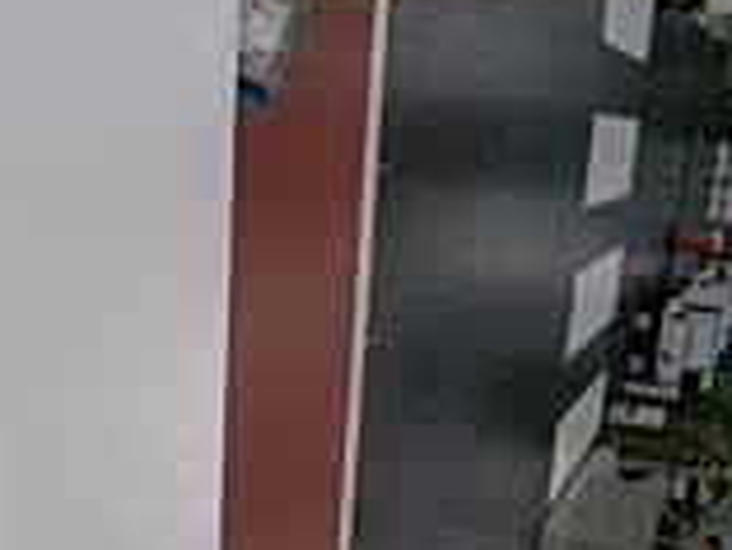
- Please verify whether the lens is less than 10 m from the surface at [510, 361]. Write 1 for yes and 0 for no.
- 1
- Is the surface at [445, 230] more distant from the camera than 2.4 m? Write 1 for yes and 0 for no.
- 1
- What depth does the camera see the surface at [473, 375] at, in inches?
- 178.6 in
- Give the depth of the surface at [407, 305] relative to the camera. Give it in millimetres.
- 3552 mm
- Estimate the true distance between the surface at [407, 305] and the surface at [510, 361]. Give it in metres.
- 1.827 m
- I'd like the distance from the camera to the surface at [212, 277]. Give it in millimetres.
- 434 mm
